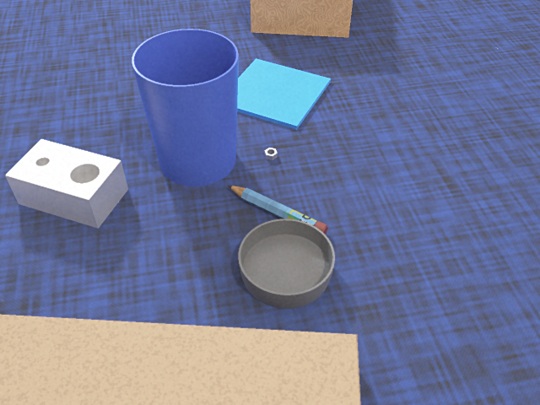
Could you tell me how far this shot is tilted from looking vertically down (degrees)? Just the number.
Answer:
44
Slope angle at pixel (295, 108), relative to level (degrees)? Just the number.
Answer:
0
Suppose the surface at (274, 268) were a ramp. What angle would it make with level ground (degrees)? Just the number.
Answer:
0
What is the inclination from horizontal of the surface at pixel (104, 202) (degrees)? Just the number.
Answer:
90
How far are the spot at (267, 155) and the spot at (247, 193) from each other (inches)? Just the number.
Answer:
2.1
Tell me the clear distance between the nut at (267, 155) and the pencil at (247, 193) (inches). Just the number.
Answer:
1.7
